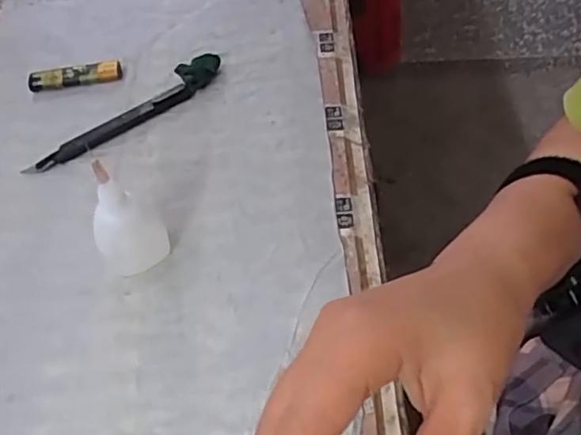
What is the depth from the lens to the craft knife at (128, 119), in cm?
50.2
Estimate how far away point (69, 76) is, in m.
0.524
